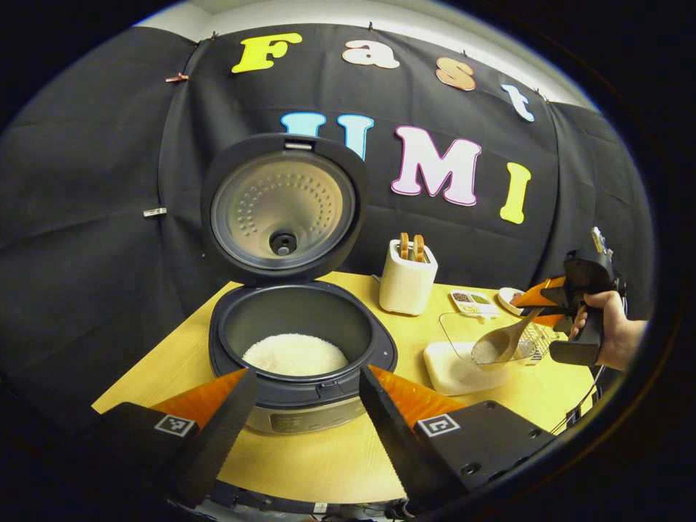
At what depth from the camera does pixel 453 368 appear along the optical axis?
0.383 metres

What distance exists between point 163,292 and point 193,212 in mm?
410

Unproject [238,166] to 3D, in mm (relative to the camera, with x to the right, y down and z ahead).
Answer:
(-120, -125, 222)

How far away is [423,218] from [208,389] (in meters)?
0.852

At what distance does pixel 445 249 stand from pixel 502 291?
0.987 ft

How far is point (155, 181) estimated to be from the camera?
2.061 ft

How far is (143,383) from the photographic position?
21.8 cm

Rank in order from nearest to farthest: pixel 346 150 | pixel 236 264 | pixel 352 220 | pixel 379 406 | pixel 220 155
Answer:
1. pixel 379 406
2. pixel 220 155
3. pixel 346 150
4. pixel 236 264
5. pixel 352 220

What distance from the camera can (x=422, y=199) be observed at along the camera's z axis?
0.799 metres

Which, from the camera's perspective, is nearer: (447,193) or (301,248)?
(301,248)

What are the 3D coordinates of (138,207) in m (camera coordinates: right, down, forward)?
(-0.752, -0.236, 0.570)

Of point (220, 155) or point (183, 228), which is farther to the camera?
point (183, 228)

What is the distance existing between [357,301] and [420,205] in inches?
23.60

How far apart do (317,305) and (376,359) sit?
0.164m

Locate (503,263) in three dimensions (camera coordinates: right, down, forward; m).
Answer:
(0.696, 0.007, 0.860)

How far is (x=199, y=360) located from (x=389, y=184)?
809 millimetres

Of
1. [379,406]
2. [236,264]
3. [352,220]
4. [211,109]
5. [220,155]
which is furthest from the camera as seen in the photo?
[211,109]

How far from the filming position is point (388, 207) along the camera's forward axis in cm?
80.7

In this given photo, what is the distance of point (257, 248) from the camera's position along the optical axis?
0.328 metres

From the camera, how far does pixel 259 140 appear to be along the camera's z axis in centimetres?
21.0

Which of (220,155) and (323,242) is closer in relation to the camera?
(220,155)

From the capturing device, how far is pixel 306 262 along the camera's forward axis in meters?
0.368

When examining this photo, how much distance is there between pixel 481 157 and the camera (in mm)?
731
